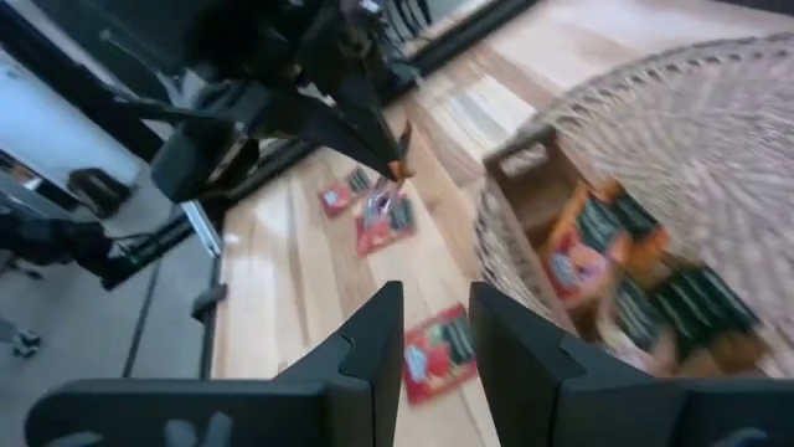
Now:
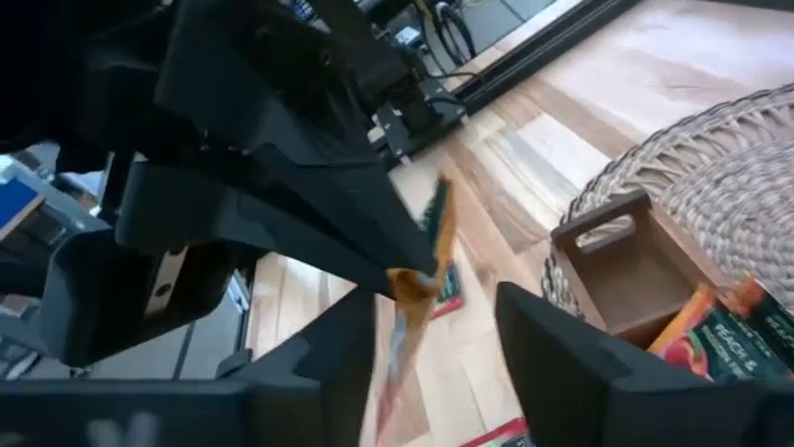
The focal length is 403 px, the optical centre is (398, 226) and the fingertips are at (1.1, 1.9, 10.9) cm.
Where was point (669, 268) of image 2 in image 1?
[567, 183]
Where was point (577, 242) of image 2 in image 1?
[502, 166]
